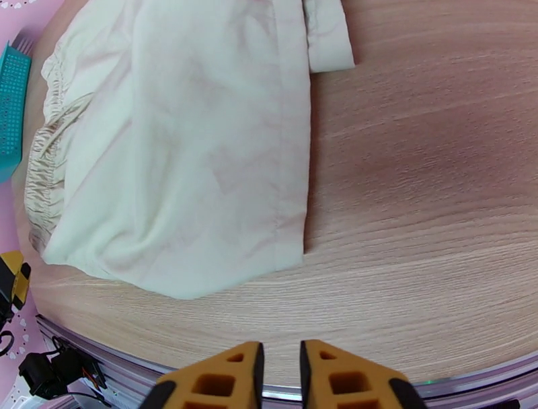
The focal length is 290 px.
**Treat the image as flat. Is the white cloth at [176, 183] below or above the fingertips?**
In the image, the white cloth at [176, 183] is above the fingertips.

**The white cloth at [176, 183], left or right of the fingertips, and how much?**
8.1 cm left or so.

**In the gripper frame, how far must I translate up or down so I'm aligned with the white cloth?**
0.9 cm up relative to the gripper axis.

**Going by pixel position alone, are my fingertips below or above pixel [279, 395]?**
The fingertips appear above pixel [279, 395] in the photo.

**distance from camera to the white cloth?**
Estimated at 20.6 cm.

